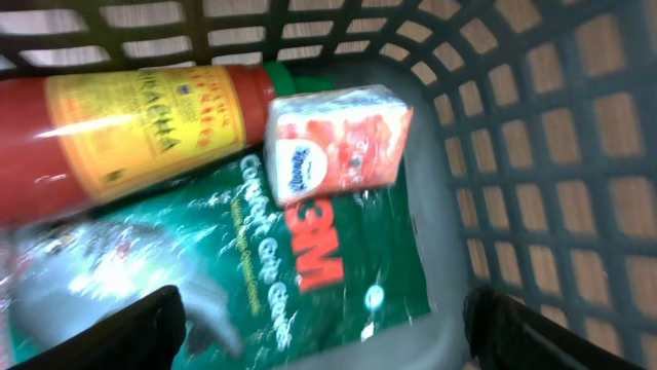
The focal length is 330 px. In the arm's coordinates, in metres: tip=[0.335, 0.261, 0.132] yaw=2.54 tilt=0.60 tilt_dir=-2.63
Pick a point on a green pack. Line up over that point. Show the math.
Green pack: at (313, 265)
Spot straight below the gripper: (275, 255)
Offset right in the image ≈ 0.023 m
Offset up in the image ≈ -0.007 m
Image right, in the arm's axes = (cos(yaw), sin(yaw)) = (cos(2.54), sin(2.54)) = (-0.824, 0.566)
Image up, in the arm's axes = (-sin(yaw), cos(yaw)) = (-0.566, -0.824)
Move = offset right × image right + offset up × image up = 0.023 × (-0.824, 0.566) + (-0.007) × (-0.566, -0.824) = (-0.015, 0.019) m
Goal = tip + move = (0.335, 0.261) + (-0.015, 0.019) = (0.320, 0.280) m
Distance to move = √((-0.015)² + 0.019²) = 0.024 m
Lined up already (within 0.02 m)? 0.024 ≥ 0.02, so no
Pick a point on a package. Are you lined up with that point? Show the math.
Package: at (336, 133)
Spot straight below the gripper: (275, 255)
Offset right in the image ≈ 0.022 m
Offset up in the image ≈ 0.064 m
Image right, in the arm's axes = (cos(yaw), sin(yaw)) = (cos(2.54), sin(2.54)) = (-0.824, 0.566)
Image up, in the arm's axes = (-sin(yaw), cos(yaw)) = (-0.566, -0.824)
Move = offset right × image right + offset up × image up = 0.022 × (-0.824, 0.566) + 0.064 × (-0.566, -0.824) = (-0.054, -0.040) m
Goal = tip + move = (0.335, 0.261) + (-0.054, -0.040) = (0.281, 0.221) m
Distance to move = √((-0.054)² + (-0.040)²) = 0.067 m
Lined up (within 0.02 m)? 0.067 ≥ 0.02, so no
